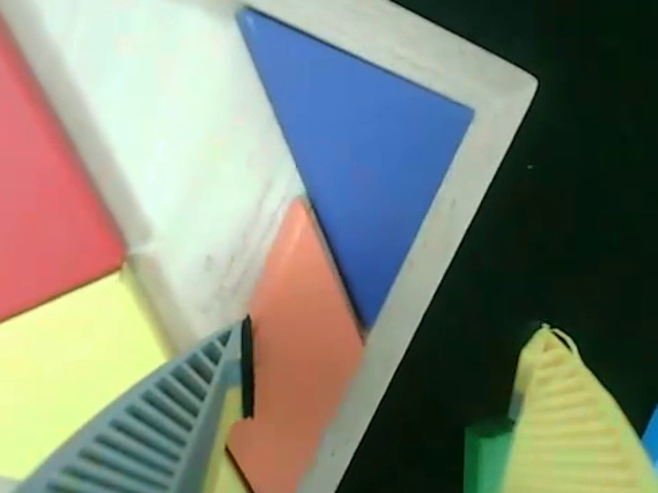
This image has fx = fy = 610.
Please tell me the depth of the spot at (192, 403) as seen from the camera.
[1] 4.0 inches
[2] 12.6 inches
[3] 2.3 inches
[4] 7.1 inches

1

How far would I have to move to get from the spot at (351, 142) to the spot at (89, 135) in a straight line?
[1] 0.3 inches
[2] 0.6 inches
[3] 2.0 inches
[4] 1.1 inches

3

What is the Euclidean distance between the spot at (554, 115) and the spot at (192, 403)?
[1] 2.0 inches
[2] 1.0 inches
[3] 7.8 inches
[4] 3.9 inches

4

